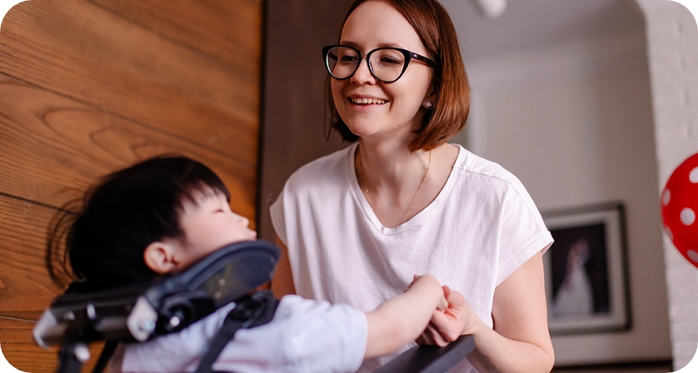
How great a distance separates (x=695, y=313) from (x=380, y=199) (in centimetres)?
210

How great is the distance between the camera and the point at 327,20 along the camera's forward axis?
1738 millimetres

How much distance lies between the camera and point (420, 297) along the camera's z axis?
662 mm

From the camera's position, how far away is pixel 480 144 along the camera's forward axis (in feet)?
10.2

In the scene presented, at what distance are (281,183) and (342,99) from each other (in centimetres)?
81

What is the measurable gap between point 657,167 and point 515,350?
2501 millimetres

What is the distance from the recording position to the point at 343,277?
106 centimetres

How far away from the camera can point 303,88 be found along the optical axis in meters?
1.79

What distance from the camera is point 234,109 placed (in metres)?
1.75

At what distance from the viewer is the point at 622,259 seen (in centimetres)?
311

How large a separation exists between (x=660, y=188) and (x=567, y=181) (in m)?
0.45

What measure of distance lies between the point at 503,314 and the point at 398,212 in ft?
0.80

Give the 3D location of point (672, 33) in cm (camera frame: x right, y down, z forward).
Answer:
(147, -70, 282)

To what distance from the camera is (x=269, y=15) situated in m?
1.89

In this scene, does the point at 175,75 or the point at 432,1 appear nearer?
the point at 432,1

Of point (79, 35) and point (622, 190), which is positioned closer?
point (79, 35)

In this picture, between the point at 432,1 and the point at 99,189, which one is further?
the point at 432,1

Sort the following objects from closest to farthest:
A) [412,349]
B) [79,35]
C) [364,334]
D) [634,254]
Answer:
1. [364,334]
2. [412,349]
3. [79,35]
4. [634,254]

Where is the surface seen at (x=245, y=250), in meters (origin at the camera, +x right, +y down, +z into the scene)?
(-0.09, 0.06, 0.56)

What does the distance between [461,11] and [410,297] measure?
7.04 ft

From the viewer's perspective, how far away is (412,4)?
1025 mm

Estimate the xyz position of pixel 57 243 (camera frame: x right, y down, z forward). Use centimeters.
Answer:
(-31, 6, 67)

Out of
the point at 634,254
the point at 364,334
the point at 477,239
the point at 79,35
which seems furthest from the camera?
the point at 634,254
